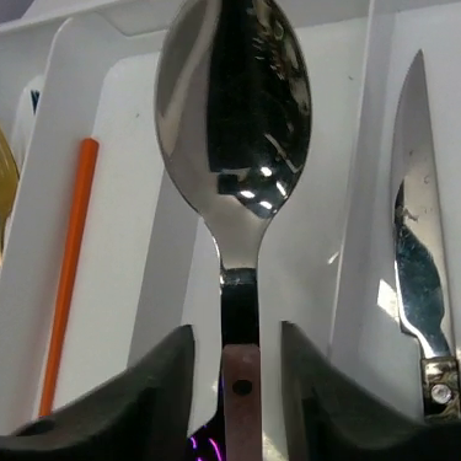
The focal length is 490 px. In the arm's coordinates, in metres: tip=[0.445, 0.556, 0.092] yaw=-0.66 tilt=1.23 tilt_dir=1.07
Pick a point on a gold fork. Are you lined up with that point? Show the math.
Gold fork: at (1, 170)
Spot straight below the gripper: (291, 355)
Error right in the picture ≈ -0.167 m
Error up in the picture ≈ 0.116 m
Picture right, in the arm's axes = (cos(yaw), sin(yaw)) = (cos(-0.66), sin(-0.66)) = (0.790, -0.613)
Picture up, in the arm's axes = (-sin(yaw), cos(yaw)) = (0.613, 0.790)
Move = error right × picture right + error up × picture up = -0.167 × (0.790, -0.613) + 0.116 × (0.613, 0.790) = (-0.061, 0.194) m
Target = tip + move = (0.445, 0.556) + (-0.061, 0.194) = (0.384, 0.750) m
Length of the move = √((-0.061)² + 0.194²) = 0.203 m
Lined up (within 0.02 m)? 0.203 ≥ 0.02, so no
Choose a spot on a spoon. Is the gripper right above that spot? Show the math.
Spoon: at (234, 101)
Spot straight below the gripper: (291, 355)
Error right in the picture ≈ 0.020 m (measured in the arm's xy plane; from this camera angle, the point appears left of the landing spot)
Error up in the picture ≈ 0.049 m
Picture right, in the arm's axes = (cos(yaw), sin(yaw)) = (cos(-0.66), sin(-0.66)) = (0.790, -0.613)
Picture up, in the arm's axes = (-sin(yaw), cos(yaw)) = (0.613, 0.790)
Move = error right × picture right + error up × picture up = 0.020 × (0.790, -0.613) + 0.049 × (0.613, 0.790) = (0.046, 0.026) m
Target = tip + move = (0.445, 0.556) + (0.046, 0.026) = (0.491, 0.582) m
Length of the move = √(0.046² + 0.026²) = 0.053 m
Lined up (within 0.02 m)? 0.053 ≥ 0.02, so no
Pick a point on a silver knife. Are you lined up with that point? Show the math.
Silver knife: at (419, 258)
Spot straight below the gripper: (291, 355)
Error right in the picture ≈ 0.052 m
Error up in the picture ≈ 0.029 m
Picture right, in the arm's axes = (cos(yaw), sin(yaw)) = (cos(-0.66), sin(-0.66)) = (0.790, -0.613)
Picture up, in the arm's axes = (-sin(yaw), cos(yaw)) = (0.613, 0.790)
Move = error right × picture right + error up × picture up = 0.052 × (0.790, -0.613) + 0.029 × (0.613, 0.790) = (0.059, -0.009) m
Target = tip + move = (0.445, 0.556) + (0.059, -0.009) = (0.504, 0.547) m
Length of the move = √(0.059² + (-0.009)²) = 0.060 m
Lined up (within 0.02 m)? 0.060 ≥ 0.02, so no
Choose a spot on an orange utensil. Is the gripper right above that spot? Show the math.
Orange utensil: at (89, 148)
Spot straight below the gripper: (291, 355)
Error right in the picture ≈ -0.105 m
Error up in the picture ≈ 0.114 m
Picture right, in the arm's axes = (cos(yaw), sin(yaw)) = (cos(-0.66), sin(-0.66)) = (0.790, -0.613)
Picture up, in the arm's axes = (-sin(yaw), cos(yaw)) = (0.613, 0.790)
Move = error right × picture right + error up × picture up = -0.105 × (0.790, -0.613) + 0.114 × (0.613, 0.790) = (-0.013, 0.154) m
Target = tip + move = (0.445, 0.556) + (-0.013, 0.154) = (0.432, 0.710) m
Length of the move = √((-0.013)² + 0.154²) = 0.155 m
Lined up (within 0.02 m)? 0.155 ≥ 0.02, so no
